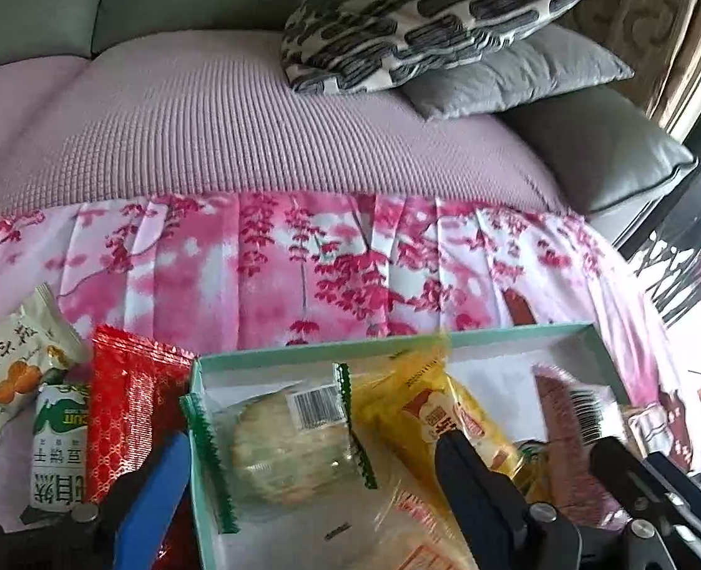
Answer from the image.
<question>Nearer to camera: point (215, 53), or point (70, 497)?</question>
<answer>Point (70, 497).</answer>
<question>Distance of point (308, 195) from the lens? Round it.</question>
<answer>32 centimetres.</answer>
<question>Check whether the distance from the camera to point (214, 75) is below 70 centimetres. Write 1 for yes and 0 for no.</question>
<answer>1</answer>
